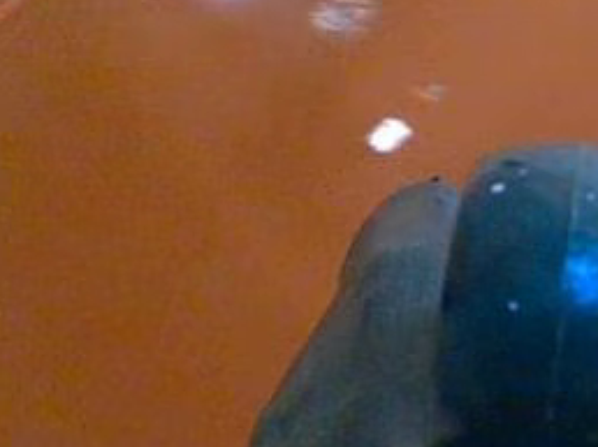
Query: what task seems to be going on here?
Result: Can't tell the task from this view, it's mostly a shiny orange surface up close.
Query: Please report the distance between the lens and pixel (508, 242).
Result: 0.062 meters
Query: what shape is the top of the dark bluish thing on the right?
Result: Its top is rounded.
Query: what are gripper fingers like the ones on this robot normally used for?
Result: grasping and holding objects
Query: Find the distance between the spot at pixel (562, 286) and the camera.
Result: 0.058 meters
